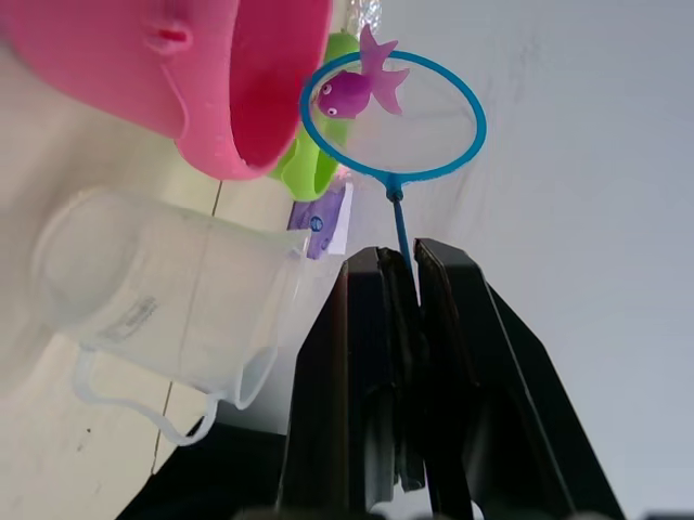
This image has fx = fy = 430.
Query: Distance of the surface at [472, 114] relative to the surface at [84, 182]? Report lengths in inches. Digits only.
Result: 7.1
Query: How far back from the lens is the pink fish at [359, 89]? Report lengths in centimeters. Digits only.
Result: 17.7
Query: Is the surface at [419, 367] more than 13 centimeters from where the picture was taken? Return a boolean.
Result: false
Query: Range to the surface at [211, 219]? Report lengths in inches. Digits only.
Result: 8.1
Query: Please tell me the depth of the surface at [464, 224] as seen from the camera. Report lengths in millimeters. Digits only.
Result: 693
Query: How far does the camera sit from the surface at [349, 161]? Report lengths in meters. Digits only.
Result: 0.148
